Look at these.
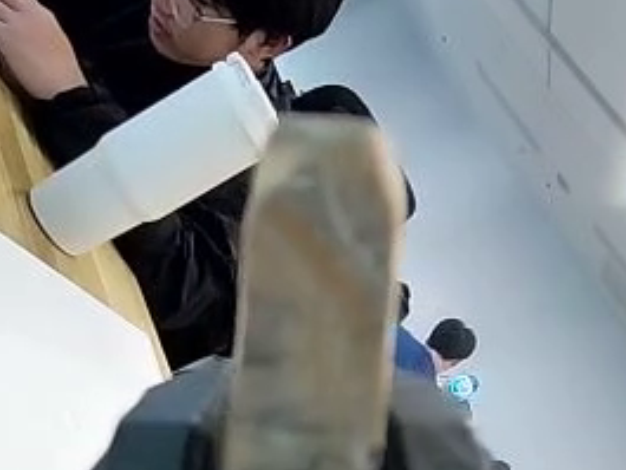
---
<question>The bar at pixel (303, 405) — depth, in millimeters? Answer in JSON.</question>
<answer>{"estimate_mm": 63}</answer>
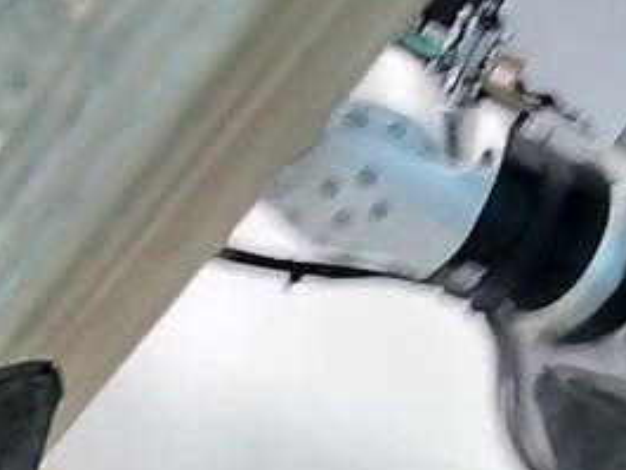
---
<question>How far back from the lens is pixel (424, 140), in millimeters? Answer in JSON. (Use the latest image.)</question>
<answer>{"estimate_mm": 245}</answer>
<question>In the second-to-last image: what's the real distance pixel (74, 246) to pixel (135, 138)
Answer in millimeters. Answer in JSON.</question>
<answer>{"estimate_mm": 113}</answer>
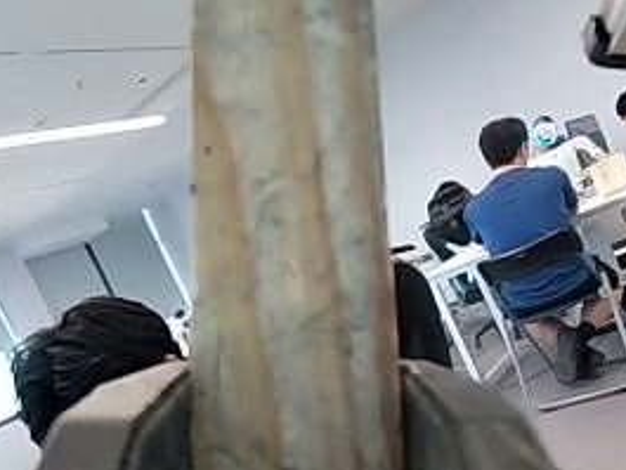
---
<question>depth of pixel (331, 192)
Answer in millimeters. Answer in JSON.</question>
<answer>{"estimate_mm": 92}</answer>
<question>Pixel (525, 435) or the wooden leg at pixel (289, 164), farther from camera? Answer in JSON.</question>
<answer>{"estimate": "wooden leg at pixel (289, 164)"}</answer>
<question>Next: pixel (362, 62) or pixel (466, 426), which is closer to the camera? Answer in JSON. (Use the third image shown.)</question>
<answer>{"estimate": "pixel (466, 426)"}</answer>
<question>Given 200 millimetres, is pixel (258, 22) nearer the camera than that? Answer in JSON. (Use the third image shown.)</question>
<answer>{"estimate": true}</answer>
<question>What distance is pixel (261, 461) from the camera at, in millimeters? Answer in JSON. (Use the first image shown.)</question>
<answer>{"estimate_mm": 62}</answer>
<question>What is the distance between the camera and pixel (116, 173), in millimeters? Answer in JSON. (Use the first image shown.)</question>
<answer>{"estimate_mm": 592}</answer>
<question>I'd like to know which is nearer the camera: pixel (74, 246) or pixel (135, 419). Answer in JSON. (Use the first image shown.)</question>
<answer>{"estimate": "pixel (135, 419)"}</answer>
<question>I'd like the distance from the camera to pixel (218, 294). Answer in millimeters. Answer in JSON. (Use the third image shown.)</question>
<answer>{"estimate_mm": 88}</answer>
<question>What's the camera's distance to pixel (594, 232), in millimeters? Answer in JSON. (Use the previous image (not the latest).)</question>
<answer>{"estimate_mm": 260}</answer>
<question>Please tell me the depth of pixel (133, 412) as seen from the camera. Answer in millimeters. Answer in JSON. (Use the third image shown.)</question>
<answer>{"estimate_mm": 74}</answer>
